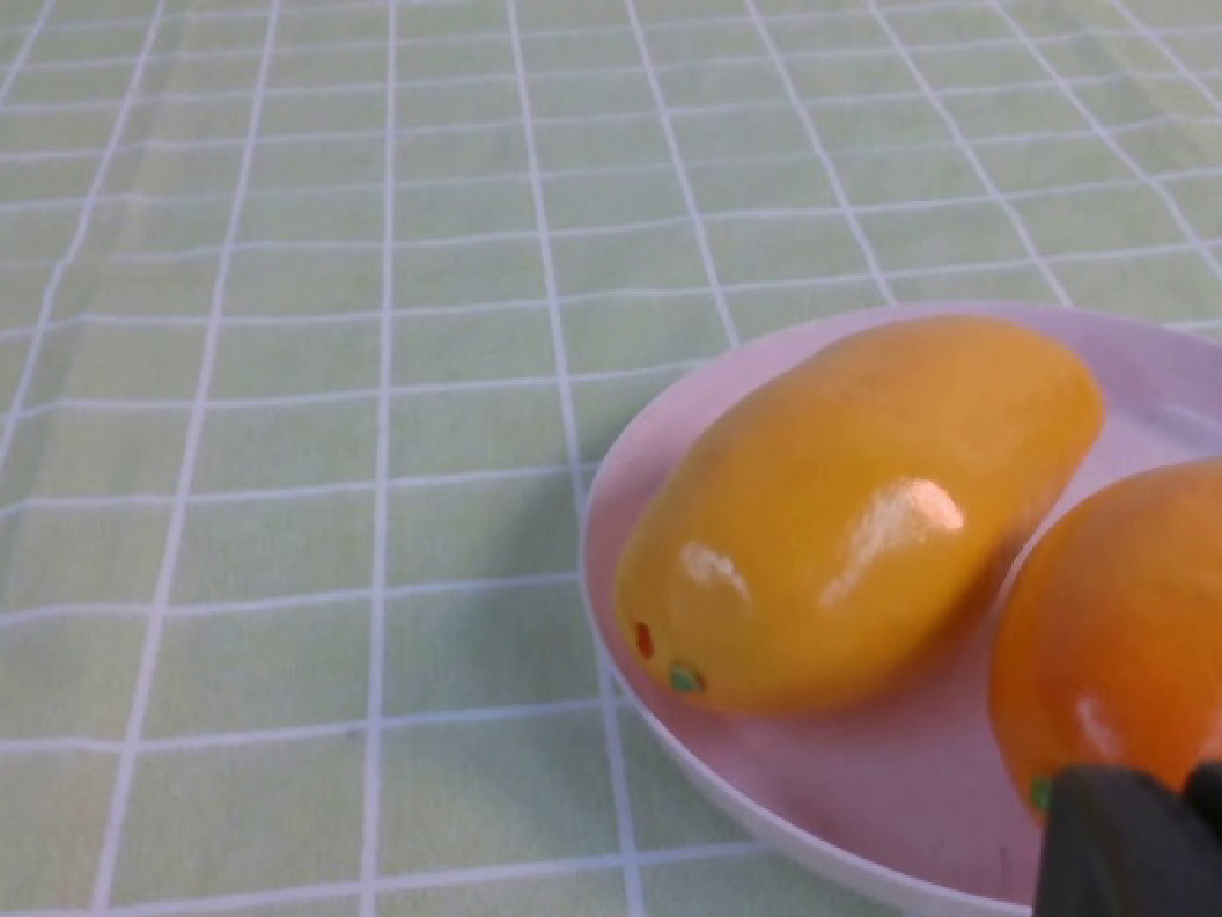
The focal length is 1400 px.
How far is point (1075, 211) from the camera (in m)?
0.436
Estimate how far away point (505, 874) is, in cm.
25.8
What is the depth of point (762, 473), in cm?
25.5
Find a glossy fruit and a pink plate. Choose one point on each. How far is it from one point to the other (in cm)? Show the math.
Glossy fruit: at (848, 517), depth ≈ 24.8 cm
Pink plate: at (910, 818), depth ≈ 26.2 cm
Offset in the image plane ≈ 5.7 cm
Depth offset = 26.2 - 24.8 = 1.4 cm
Straight-line distance = √(offset in the image plane² + depth offset²) = √(5.7² + 1.4²) = 5.9 cm
